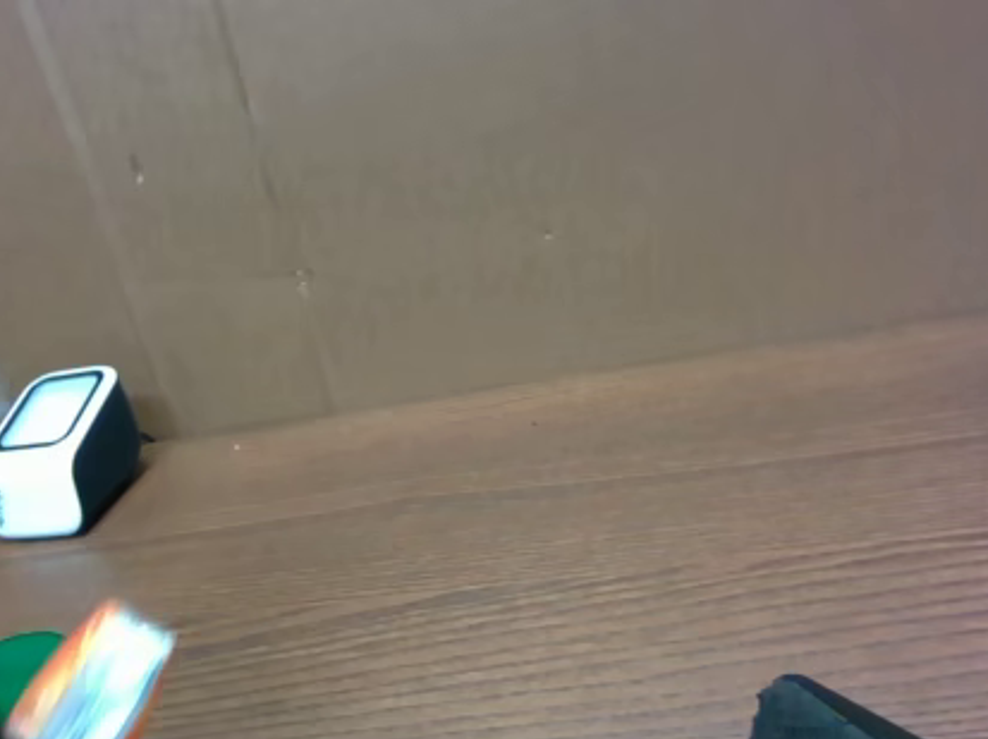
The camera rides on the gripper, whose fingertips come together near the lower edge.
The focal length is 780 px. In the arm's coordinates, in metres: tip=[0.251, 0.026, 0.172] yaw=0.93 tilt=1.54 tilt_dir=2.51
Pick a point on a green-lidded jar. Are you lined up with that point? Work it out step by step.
Green-lidded jar: at (5, 666)
Going straight down, the gripper lands: below the picture
Offset right in the picture ~ -0.175 m
Offset up in the picture ~ 0.155 m
Picture right, in the arm's axes = (cos(yaw), sin(yaw)) = (cos(0.93), sin(0.93)) = (0.598, 0.802)
Picture up, in the arm's axes = (-sin(yaw), cos(yaw)) = (-0.802, 0.598)
Move = offset right * picture right + offset up * picture up = -0.175 * (0.598, 0.802) + 0.155 * (-0.802, 0.598) = (-0.229, -0.048) m
Goal = tip + move = (0.251, 0.026) + (-0.229, -0.048) = (0.022, -0.022) m
Distance to move = sqrt((-0.229)**2 + (-0.048)**2) = 0.234 m
Lined up (within 0.02 m)? 0.234 >= 0.02, so no
